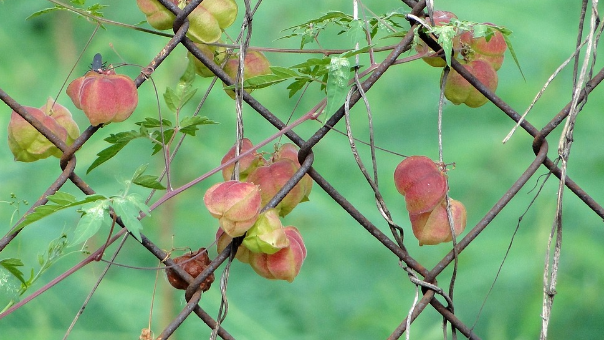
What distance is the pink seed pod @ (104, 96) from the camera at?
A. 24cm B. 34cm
B
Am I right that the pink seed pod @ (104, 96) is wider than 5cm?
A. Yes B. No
B
